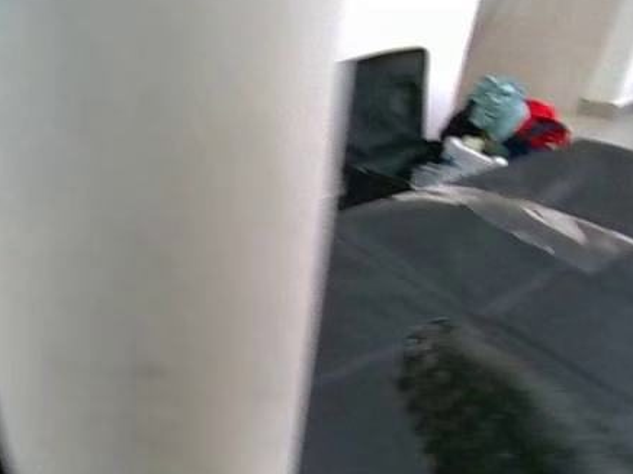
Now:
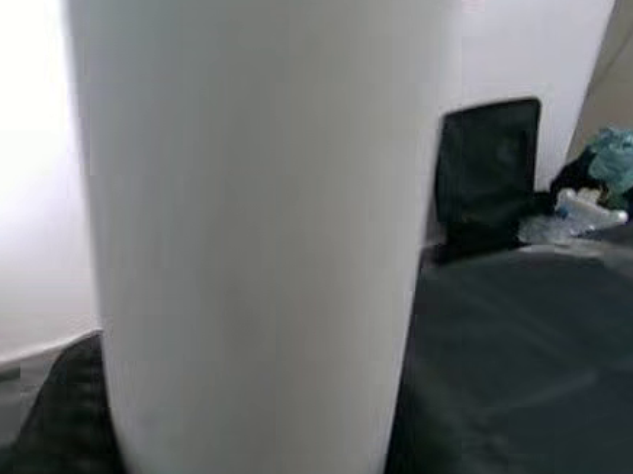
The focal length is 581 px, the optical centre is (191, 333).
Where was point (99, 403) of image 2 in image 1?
on the gripper
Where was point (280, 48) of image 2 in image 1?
out of view
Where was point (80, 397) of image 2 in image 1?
on the gripper
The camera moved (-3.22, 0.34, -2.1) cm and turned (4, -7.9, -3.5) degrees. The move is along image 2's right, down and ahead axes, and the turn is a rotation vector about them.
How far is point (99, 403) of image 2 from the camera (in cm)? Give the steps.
Match in image 1: it moves with the camera, so can't triangulate
Estimated depth ≈ 6.8 cm
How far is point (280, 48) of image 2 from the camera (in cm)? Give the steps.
Match in image 1: out of view, so can't triangulate
Estimated depth ≈ 5.2 cm
